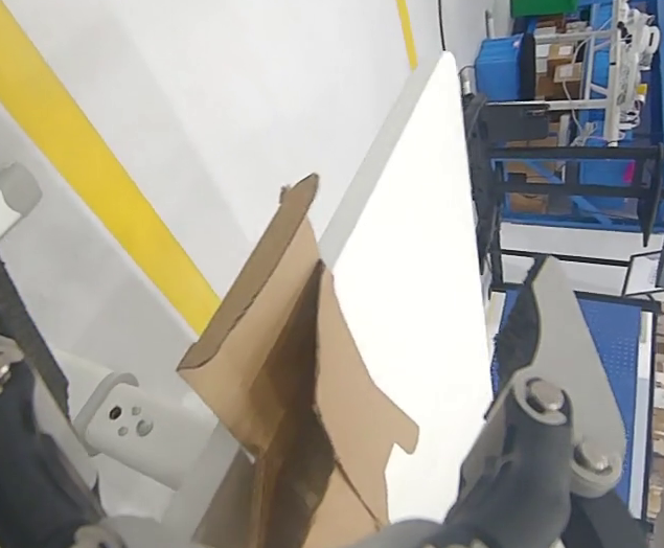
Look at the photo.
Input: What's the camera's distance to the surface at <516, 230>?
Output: The surface at <516, 230> is at a depth of 381.0 centimeters.
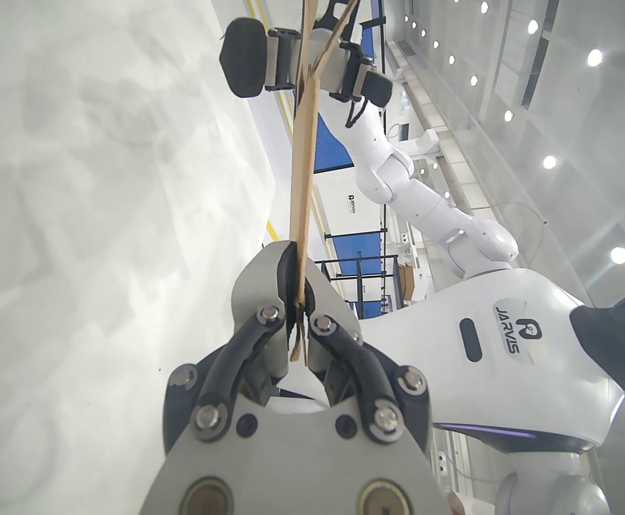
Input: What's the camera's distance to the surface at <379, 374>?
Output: The surface at <379, 374> is at a depth of 7.0 centimeters.
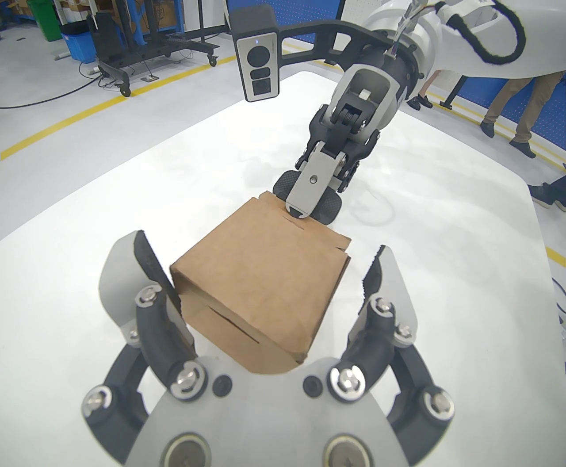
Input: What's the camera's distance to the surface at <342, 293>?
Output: The surface at <342, 293> is at a depth of 21.3 centimeters.
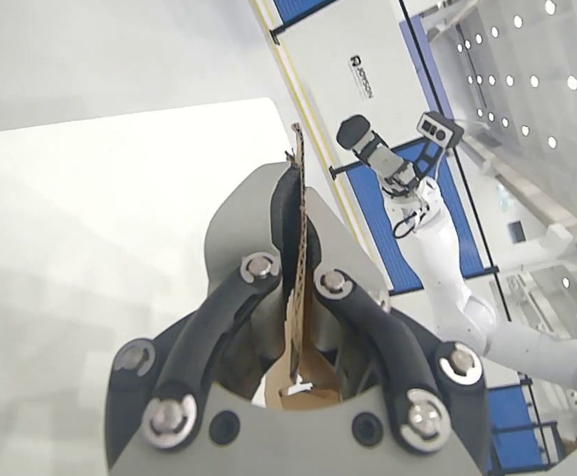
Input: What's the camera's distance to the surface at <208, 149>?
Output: The surface at <208, 149> is at a depth of 48.2 centimeters.
